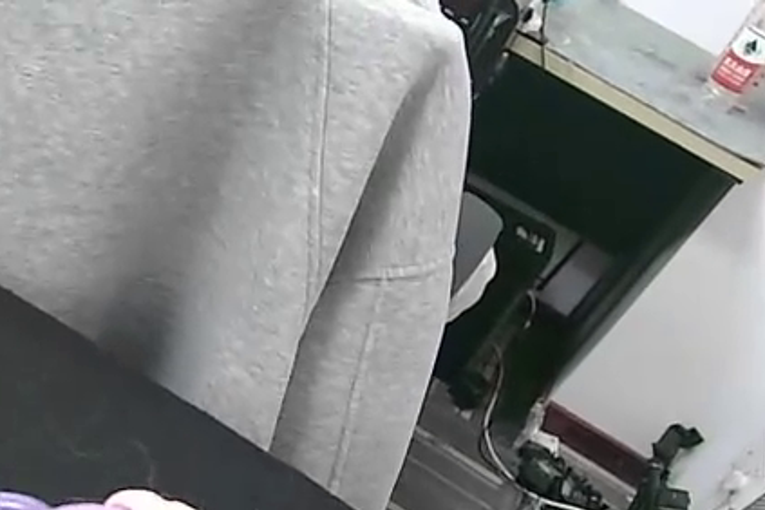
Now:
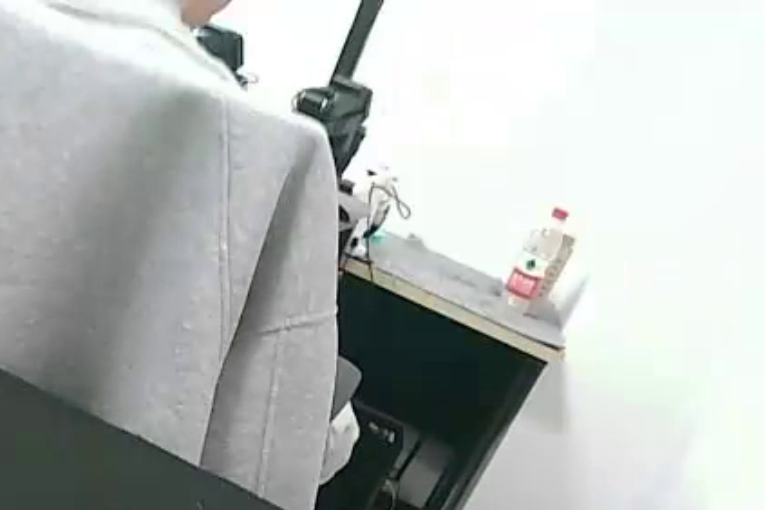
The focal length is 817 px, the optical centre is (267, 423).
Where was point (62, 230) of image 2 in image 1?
[126, 155]
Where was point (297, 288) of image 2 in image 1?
[404, 236]
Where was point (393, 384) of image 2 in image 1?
[555, 175]
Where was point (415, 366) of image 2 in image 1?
[580, 163]
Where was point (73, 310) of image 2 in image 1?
[143, 244]
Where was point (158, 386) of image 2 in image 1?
[235, 338]
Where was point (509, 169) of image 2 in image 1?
out of view
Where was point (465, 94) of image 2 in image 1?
out of view
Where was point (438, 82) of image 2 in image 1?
out of view
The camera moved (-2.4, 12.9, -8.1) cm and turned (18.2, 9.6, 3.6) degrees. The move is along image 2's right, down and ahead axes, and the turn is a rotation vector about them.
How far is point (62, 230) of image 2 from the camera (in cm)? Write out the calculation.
Match in image 1: (126, 155)
Lens distortion: small
With the camera's turn undone = (126, 155) rotated by (-18.2, -9.6, -3.6) degrees = (-19, 432)
Shift in y = 432 − 230 = 202 px
Pixels from centre = 432 − 423 = 9 px
Depth = (focal length × move down − pixels from centre × move ahead) / shift = (817 × 12.9 − 9 × (-8.1)) / 202 = (10539.3 − (-72.9)) / 202 = 10612.2 / 202 = 52.5 cm
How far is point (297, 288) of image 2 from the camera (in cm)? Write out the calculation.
Match in image 1: (404, 236)
Lens distortion: small
With the camera's turn undone = (404, 236) rotated by (-18.2, -9.6, -3.6) degrees = (260, 496)
Shift in y = 496 − 288 = 208 px
Pixels from centre = 496 − 423 = 73 px
Depth = (focal length × move down − pixels from centre × move ahead) / shift = (817 × 12.9 − 73 × (-8.1)) / 208 = (10539.3 − (-591.3)) / 208 = 11130.6 / 208 = 53.5 cm
